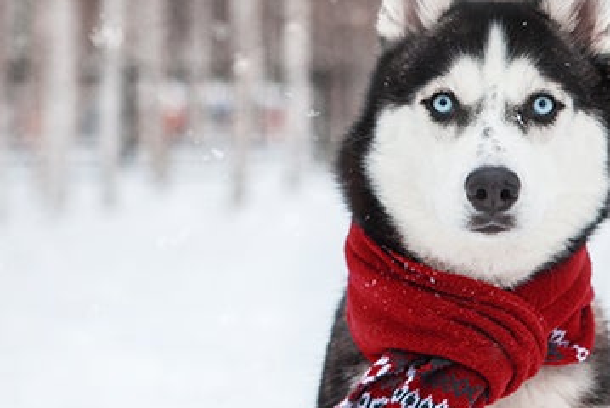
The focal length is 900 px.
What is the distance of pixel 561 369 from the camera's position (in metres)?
2.07

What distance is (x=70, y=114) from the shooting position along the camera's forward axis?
10655mm

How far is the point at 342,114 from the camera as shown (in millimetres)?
16302

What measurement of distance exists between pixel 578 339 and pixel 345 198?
0.66 meters

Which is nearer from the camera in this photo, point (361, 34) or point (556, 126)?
point (556, 126)

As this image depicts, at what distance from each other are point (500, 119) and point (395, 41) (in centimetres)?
45

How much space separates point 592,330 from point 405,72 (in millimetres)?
774

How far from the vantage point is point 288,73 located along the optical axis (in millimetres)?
11729

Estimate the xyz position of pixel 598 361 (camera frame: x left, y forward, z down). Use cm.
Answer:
(-72, 214, 38)

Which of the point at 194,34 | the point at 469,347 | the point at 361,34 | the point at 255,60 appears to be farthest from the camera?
the point at 361,34

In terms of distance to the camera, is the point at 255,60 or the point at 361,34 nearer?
the point at 255,60

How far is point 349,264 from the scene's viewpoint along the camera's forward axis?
2.23 meters

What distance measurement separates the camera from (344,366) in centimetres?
227

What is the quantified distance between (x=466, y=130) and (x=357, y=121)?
358 mm

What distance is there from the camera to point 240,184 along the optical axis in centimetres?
1112

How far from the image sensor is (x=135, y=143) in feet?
62.4

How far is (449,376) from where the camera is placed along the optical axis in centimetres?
197

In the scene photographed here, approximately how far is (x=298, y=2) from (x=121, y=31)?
219 cm

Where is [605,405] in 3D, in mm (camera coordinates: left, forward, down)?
(-700, 2029, 469)

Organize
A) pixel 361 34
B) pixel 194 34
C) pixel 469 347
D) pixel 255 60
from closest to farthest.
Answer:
pixel 469 347 < pixel 255 60 < pixel 194 34 < pixel 361 34

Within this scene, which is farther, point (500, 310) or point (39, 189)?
point (39, 189)

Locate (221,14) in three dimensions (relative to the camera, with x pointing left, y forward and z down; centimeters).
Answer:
(236, 2629, -541)

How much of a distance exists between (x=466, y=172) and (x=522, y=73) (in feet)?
1.13
